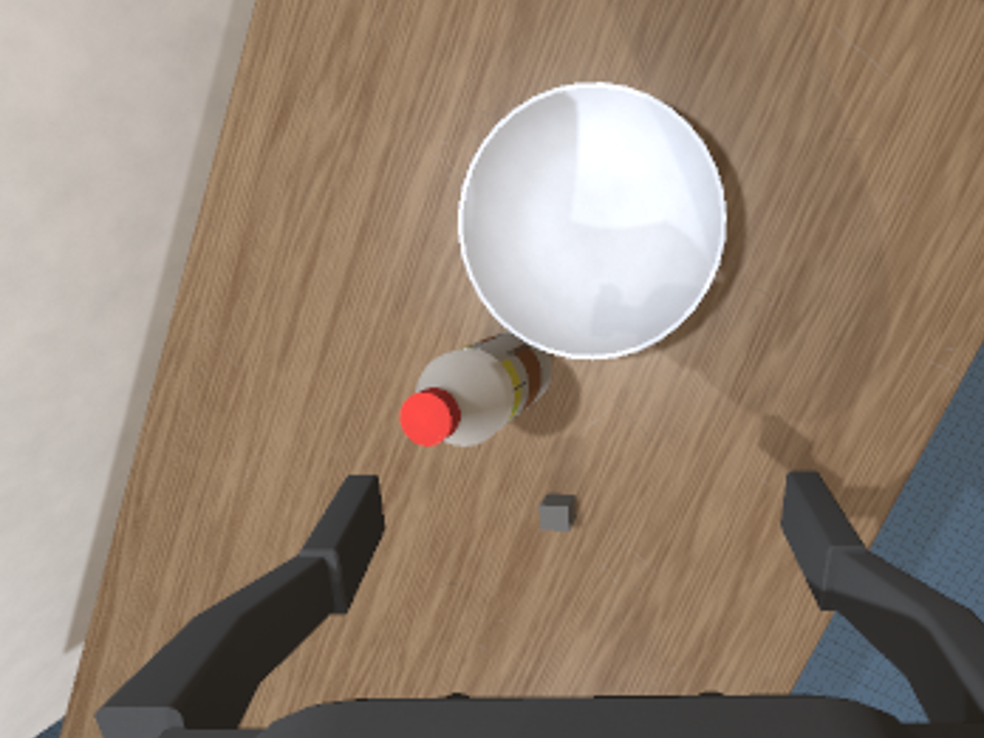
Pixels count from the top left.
Between the block and the bottle, the end-of-arm tool is nearest to the bottle.
The left/right gap between the gripper fingers and the bowl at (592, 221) measures 0.008 m right.
In the comparison of the spot at (957, 270) and the spot at (306, 289), the gripper's nearest is the spot at (957, 270).
In this image, the depth of the bowl is roughly 0.462 m.
